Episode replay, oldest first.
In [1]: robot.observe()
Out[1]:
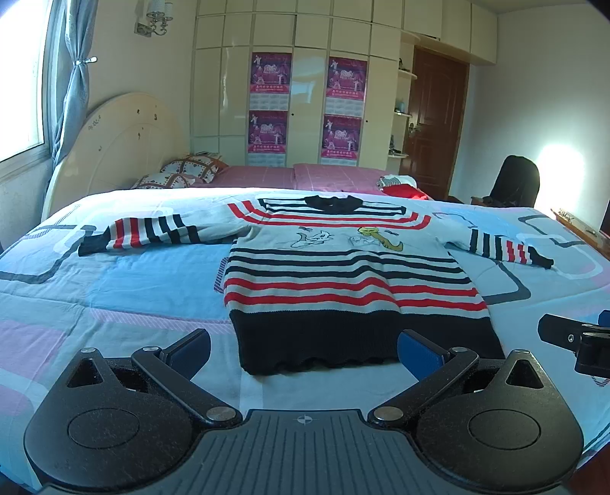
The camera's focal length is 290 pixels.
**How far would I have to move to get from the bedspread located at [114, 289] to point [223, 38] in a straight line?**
286.1 centimeters

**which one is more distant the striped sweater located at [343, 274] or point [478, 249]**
Point [478, 249]

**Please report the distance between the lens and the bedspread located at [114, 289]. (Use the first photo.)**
37.5 centimeters

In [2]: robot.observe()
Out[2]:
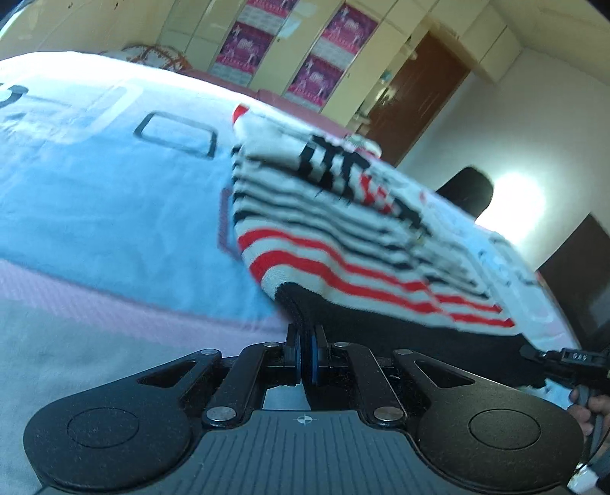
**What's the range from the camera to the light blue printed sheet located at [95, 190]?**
16.9 centimeters

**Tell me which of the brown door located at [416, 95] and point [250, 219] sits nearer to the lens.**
Point [250, 219]

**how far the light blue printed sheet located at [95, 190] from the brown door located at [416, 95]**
381.6 centimeters

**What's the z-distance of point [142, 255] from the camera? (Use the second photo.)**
15.9 centimeters

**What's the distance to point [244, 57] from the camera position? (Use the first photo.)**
219.3 centimeters

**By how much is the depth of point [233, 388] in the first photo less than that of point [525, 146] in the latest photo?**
183.9 centimeters

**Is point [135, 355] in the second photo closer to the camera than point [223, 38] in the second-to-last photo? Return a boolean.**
True

